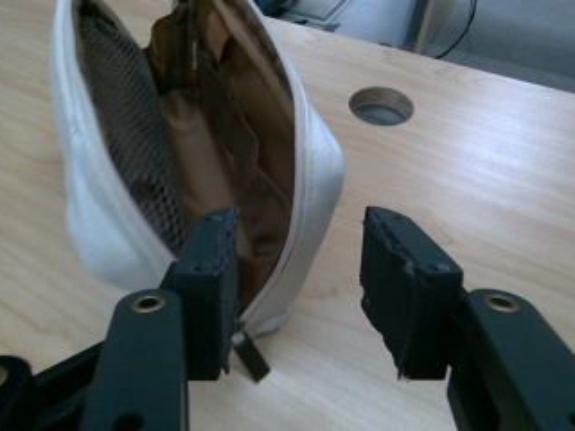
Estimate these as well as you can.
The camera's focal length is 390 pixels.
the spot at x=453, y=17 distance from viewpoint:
169.0 cm.
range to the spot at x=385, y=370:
18.9 cm.
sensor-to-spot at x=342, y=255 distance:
22.8 cm.
